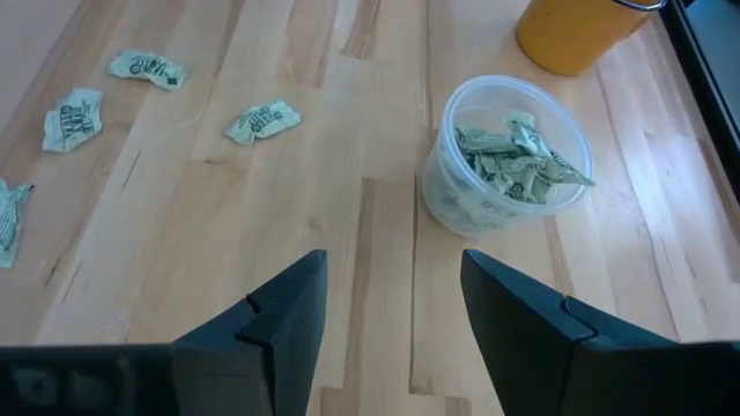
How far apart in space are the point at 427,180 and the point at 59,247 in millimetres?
250

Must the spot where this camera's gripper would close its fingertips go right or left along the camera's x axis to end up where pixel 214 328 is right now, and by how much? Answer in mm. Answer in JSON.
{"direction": "left", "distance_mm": 36}

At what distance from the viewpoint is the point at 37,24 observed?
29.4cm

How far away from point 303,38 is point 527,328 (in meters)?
0.35

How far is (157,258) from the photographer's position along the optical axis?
9.54 inches

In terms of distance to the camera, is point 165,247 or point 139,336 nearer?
point 139,336

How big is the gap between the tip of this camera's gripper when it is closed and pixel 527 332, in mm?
43

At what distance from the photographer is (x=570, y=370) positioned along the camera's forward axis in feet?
0.20

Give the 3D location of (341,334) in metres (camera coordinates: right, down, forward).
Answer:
(-0.017, 0.085, 0.248)

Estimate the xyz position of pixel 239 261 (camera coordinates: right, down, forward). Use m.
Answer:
(-0.086, 0.038, 0.253)

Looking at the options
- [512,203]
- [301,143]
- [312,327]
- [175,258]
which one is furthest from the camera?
[301,143]

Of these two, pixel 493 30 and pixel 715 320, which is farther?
pixel 493 30

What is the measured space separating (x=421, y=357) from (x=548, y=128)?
0.610 ft

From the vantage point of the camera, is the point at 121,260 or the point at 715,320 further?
the point at 715,320

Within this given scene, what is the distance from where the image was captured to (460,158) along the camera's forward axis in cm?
22.4

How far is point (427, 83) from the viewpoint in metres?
0.36

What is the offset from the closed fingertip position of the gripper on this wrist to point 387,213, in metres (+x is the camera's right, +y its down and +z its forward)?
(0.005, -0.012, 0.186)

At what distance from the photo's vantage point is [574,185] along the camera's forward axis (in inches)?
9.57

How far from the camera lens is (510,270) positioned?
0.295 feet

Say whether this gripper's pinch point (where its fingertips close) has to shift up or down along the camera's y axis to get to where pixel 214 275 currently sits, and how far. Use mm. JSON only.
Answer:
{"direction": "down", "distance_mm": 27}

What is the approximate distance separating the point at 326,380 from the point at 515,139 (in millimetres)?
195

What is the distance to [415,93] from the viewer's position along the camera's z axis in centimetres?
35.6

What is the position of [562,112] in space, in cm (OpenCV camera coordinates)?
(13.7, -6.5, 26.3)

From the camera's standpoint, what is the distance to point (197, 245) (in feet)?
0.82

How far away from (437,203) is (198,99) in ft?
0.67

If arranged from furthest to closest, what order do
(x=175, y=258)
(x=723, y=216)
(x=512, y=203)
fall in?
(x=723, y=216) → (x=175, y=258) → (x=512, y=203)

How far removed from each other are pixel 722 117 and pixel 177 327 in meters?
0.59
